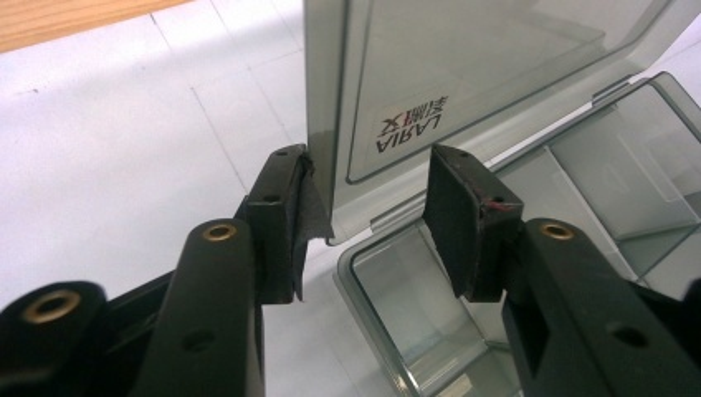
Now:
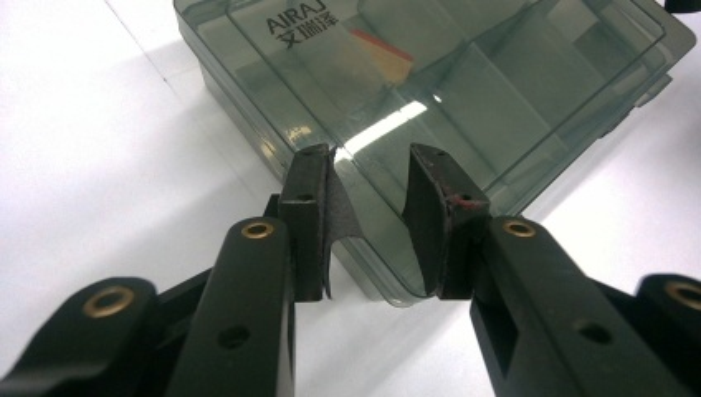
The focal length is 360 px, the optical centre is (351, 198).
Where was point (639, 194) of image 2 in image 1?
out of view
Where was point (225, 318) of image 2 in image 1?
on the gripper
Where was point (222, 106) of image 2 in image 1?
[345, 302]
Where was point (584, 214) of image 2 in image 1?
out of view
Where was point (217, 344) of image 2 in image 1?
on the gripper
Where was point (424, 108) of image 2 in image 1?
hidden
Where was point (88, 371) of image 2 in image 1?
on the gripper
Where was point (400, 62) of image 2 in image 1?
hidden
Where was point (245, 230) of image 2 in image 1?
on the gripper
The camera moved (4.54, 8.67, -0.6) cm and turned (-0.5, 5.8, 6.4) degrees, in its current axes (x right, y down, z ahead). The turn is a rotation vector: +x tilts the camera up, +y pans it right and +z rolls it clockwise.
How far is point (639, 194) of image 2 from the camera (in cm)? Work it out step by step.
Match in image 1: out of view, so can't triangulate
Depth by eye: about 20.7 cm
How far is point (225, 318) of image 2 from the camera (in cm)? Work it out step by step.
Match in image 1: it moves with the camera, so can't triangulate
Depth by eye: about 5.5 cm
